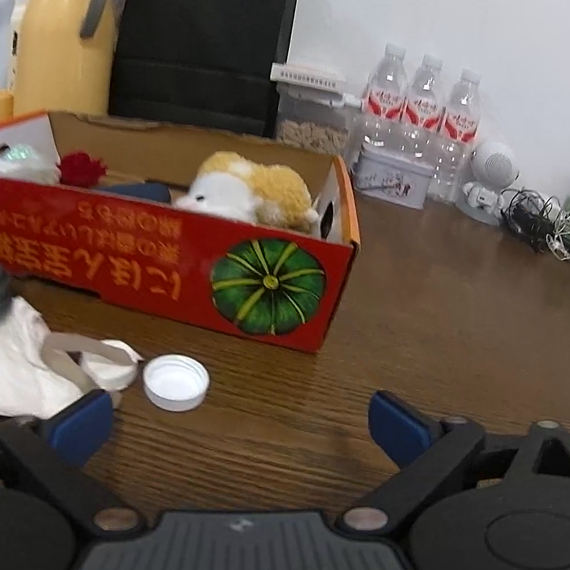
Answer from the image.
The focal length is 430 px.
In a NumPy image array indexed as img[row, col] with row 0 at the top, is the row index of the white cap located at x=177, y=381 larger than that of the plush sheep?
yes
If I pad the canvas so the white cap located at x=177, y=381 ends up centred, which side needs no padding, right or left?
right
